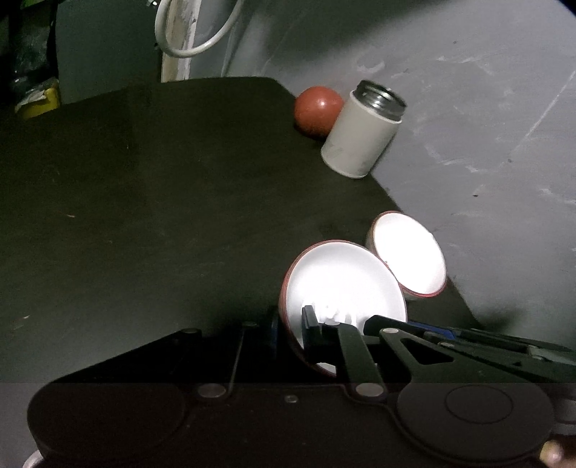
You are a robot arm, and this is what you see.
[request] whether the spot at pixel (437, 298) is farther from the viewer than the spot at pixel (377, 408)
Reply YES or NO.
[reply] YES
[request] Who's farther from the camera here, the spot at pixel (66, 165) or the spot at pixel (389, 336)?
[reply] The spot at pixel (66, 165) is farther.
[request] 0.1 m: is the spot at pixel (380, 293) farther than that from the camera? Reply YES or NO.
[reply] YES
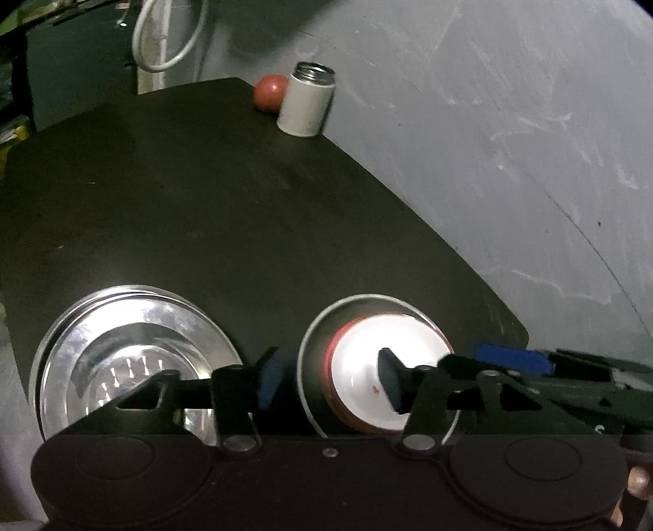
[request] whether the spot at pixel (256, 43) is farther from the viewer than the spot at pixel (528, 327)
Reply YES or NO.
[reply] YES
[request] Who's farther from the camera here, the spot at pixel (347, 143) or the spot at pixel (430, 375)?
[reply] The spot at pixel (347, 143) is farther.
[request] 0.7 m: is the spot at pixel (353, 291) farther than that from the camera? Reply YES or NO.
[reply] NO
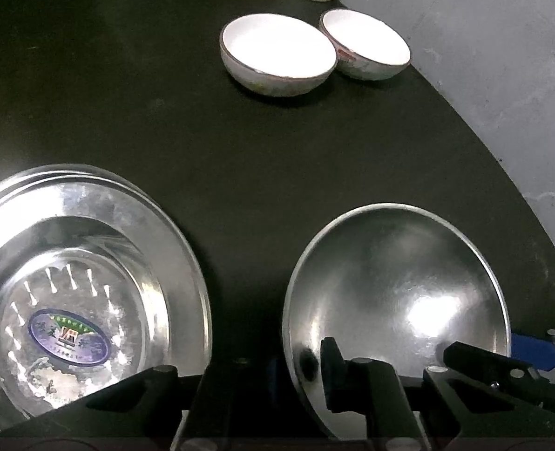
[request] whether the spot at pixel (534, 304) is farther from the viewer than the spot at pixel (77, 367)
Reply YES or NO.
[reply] YES
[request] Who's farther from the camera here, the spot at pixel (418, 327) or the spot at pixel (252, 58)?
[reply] The spot at pixel (252, 58) is farther.
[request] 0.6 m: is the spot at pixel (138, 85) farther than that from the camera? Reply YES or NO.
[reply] NO
